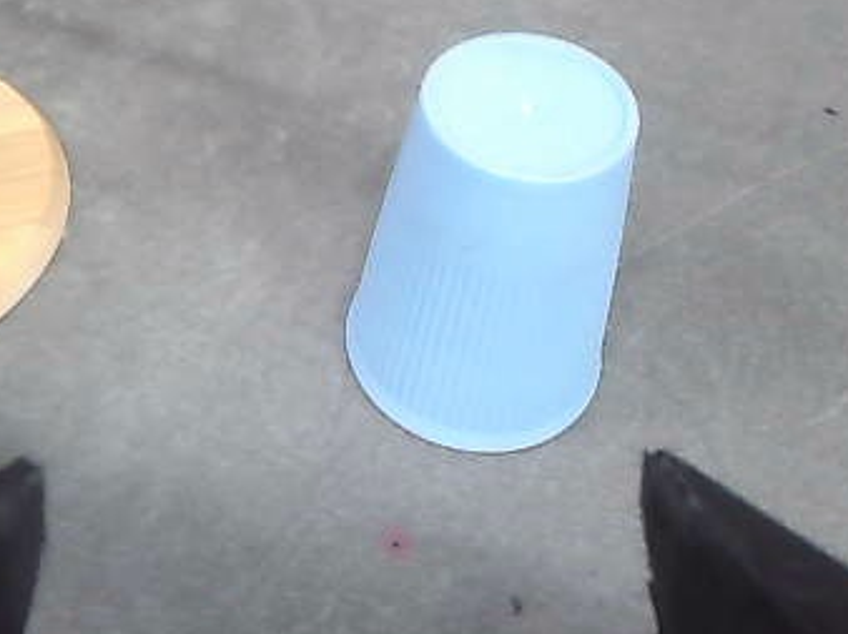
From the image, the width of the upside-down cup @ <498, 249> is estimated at 6.8 cm.
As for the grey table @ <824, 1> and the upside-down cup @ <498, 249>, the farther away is the grey table.
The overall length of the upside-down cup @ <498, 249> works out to 12.7 cm.
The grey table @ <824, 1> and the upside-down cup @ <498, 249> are 29.2 cm apart.
